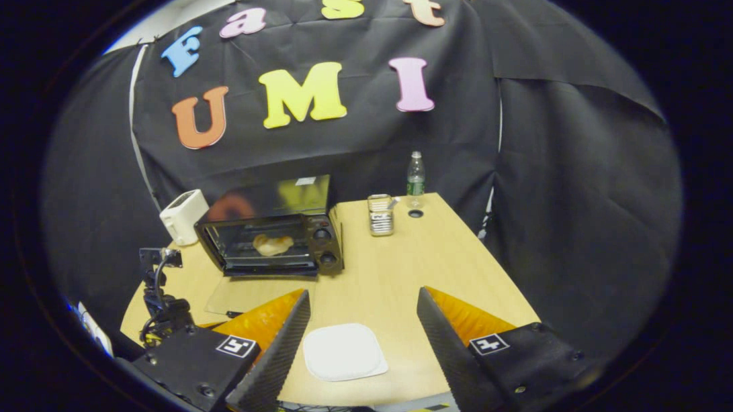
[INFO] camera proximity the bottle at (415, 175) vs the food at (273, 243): The food.
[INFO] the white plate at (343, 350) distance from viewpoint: 29.9 centimetres.
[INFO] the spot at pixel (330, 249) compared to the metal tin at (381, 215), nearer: The spot at pixel (330, 249).
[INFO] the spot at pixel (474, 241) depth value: 54.6 centimetres.
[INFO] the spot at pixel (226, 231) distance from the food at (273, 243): 14.3 centimetres.
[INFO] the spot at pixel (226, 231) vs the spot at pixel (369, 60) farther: The spot at pixel (369, 60).
